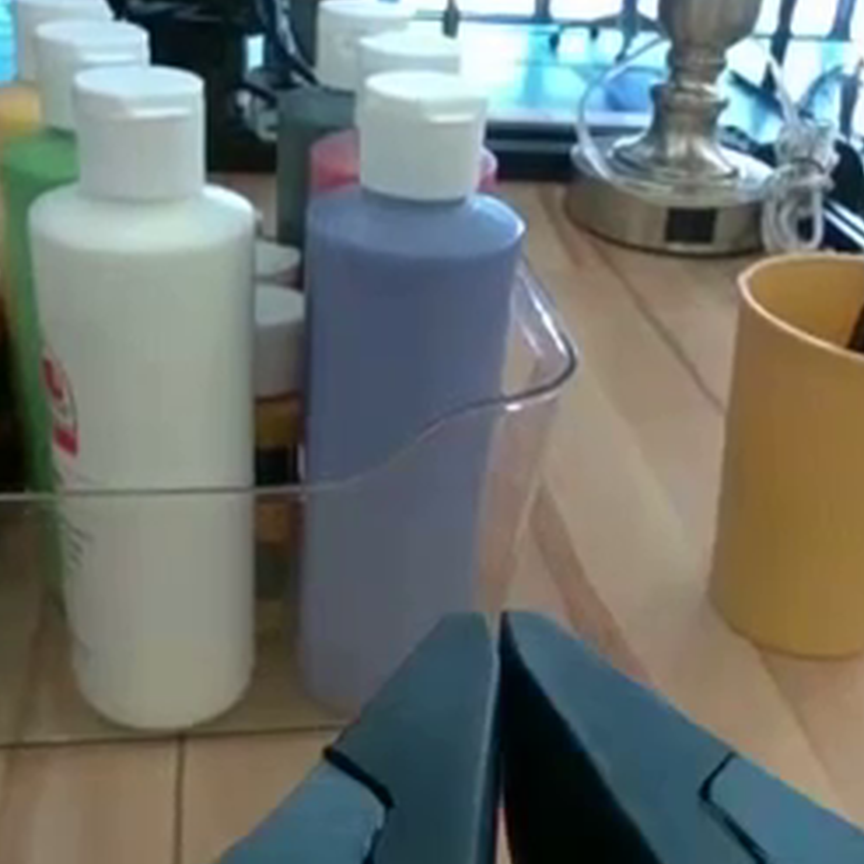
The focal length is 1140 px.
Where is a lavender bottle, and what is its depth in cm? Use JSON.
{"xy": [411, 239], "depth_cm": 24.2}
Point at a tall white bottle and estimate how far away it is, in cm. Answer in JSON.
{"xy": [141, 236], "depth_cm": 22.9}
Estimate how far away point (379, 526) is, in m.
0.27
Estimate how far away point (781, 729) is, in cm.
32.4
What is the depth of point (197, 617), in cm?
27.7
